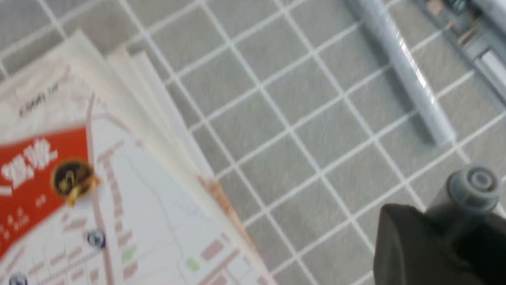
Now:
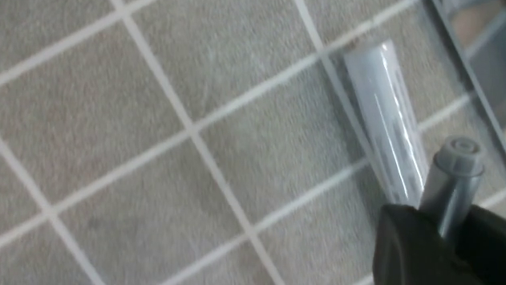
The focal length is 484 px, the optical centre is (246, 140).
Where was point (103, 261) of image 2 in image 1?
[254, 62]
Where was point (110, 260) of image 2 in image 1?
[256, 62]
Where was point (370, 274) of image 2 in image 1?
[375, 72]
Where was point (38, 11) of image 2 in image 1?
out of view
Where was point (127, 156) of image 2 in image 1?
[261, 18]
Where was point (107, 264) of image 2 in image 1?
[255, 64]
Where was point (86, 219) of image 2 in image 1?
[246, 44]
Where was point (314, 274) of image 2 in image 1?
[347, 71]
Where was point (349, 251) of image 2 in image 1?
[363, 60]
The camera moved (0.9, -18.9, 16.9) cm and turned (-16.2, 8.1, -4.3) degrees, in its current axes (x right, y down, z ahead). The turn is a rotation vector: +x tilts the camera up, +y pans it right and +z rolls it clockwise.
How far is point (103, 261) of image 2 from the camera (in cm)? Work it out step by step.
Same point in image 1: (254, 62)
Lens distortion: small
Corrected for the turn = (254, 62) rotated by (16.2, -8.1, 4.3) degrees = (194, -92)
Shift in y = -92 − 261 = -353 px
Pixels from centre = -92 − 140 = -232 px
Depth = (focal length × move down − pixels from centre × move ahead) / shift = (484 × (-18.9) − (-232) × 16.9) / (-353) = (-9147.6 − (-3920.8)) / (-353) = -5226.8 / (-353) = 14.8 cm
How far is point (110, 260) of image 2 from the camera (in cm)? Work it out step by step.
Same point in image 1: (256, 62)
Lens distortion: small
Corrected for the turn = (256, 62) rotated by (16.2, -8.1, 4.3) degrees = (197, -92)
Shift in y = -92 − 260 = -352 px
Pixels from centre = -92 − 140 = -232 px
Depth = (focal length × move down − pixels from centre × move ahead) / shift = (484 × (-18.9) − (-232) × 16.9) / (-352) = (-9147.6 − (-3920.8)) / (-352) = -5226.8 / (-352) = 14.8 cm
